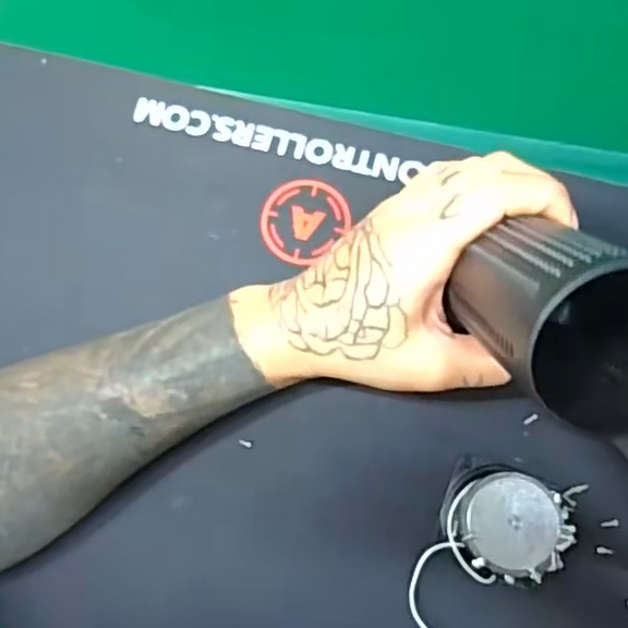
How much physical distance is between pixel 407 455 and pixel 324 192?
147mm

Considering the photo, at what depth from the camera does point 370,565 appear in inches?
13.44

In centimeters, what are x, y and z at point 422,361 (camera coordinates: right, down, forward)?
(4.5, 2.0, 29.7)

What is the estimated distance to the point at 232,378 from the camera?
1.017ft

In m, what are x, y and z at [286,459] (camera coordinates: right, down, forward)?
(-0.014, 0.073, 0.352)

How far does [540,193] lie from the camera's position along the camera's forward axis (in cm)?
27.6

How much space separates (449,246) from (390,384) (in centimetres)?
6.4

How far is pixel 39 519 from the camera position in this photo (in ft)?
0.980

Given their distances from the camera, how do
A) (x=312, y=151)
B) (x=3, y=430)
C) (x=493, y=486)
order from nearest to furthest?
(x=3, y=430)
(x=493, y=486)
(x=312, y=151)

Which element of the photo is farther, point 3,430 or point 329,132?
point 329,132

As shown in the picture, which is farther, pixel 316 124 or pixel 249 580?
pixel 316 124

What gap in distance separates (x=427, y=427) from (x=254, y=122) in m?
0.194

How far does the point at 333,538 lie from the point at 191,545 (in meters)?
0.069

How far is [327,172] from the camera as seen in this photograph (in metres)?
0.393

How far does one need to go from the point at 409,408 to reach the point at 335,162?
0.141m

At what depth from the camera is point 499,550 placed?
0.314m

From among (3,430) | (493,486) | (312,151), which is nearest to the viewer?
(3,430)

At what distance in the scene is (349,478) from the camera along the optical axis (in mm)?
351

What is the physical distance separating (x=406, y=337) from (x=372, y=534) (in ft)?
0.361

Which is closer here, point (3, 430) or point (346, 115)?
point (3, 430)

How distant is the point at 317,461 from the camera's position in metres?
0.352

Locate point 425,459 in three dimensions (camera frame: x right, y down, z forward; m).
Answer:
(0.055, 0.072, 0.350)

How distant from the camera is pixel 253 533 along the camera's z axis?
34.5 cm
